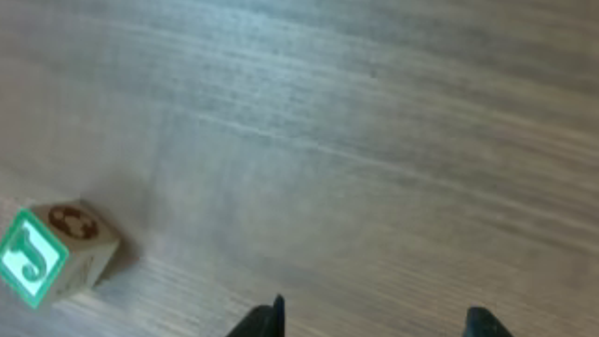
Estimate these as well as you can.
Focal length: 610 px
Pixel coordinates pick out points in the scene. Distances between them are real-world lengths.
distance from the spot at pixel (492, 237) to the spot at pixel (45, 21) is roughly two hundred eighteen millimetres
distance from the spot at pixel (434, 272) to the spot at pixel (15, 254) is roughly one hundred sixty-four millimetres
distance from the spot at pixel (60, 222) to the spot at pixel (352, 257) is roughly one hundred nineteen millimetres
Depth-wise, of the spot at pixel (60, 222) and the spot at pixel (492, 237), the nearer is the spot at pixel (492, 237).
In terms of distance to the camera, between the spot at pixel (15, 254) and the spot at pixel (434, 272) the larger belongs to the spot at pixel (15, 254).
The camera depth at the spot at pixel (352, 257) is two hundred thirty-two millimetres.
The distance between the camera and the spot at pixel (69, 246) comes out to two hundred fifty millimetres.
